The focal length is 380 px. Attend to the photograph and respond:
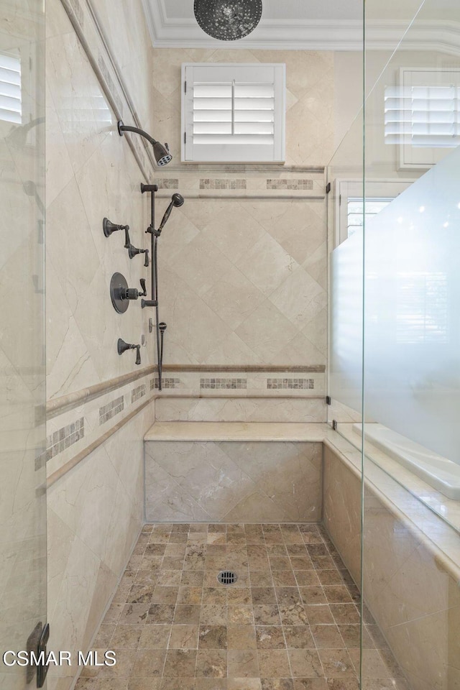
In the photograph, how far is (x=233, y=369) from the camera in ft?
8.50

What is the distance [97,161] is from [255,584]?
6.08 feet

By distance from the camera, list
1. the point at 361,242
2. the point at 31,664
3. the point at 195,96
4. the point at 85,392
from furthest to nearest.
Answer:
the point at 195,96, the point at 361,242, the point at 85,392, the point at 31,664

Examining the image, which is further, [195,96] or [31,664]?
[195,96]

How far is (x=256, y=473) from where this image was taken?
7.26ft

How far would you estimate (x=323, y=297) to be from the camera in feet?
8.54

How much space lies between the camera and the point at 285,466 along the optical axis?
7.29ft

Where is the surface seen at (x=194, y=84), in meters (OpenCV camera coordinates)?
(-0.23, -1.72, 2.47)

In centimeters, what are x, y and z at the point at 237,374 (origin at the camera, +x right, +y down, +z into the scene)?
(5, 21, 260)

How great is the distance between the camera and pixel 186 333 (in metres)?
2.58

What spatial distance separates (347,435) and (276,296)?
1027 mm

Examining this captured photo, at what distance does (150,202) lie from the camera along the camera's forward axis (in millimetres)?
2492

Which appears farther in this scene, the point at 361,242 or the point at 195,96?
the point at 195,96

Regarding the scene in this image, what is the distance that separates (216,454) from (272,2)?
277cm

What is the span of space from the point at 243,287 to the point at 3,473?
6.99 feet

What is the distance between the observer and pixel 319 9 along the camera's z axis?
2.38 m

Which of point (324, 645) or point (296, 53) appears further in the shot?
point (296, 53)

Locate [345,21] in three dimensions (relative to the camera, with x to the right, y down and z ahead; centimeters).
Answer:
(76, -212, 246)

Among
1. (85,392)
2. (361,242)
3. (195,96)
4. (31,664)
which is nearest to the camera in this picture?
(31,664)

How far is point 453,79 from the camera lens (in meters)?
0.69

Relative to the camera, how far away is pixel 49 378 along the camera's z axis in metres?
1.02

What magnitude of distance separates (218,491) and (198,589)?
626mm

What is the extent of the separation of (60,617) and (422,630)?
3.14 ft
